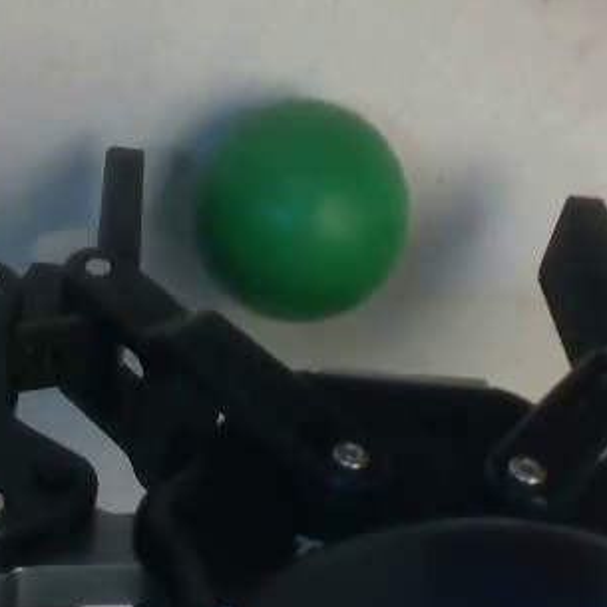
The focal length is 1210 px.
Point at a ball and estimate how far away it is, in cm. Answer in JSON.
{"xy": [301, 209], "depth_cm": 22.5}
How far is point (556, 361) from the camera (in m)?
0.301
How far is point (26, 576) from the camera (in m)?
0.144
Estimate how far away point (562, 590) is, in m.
0.114
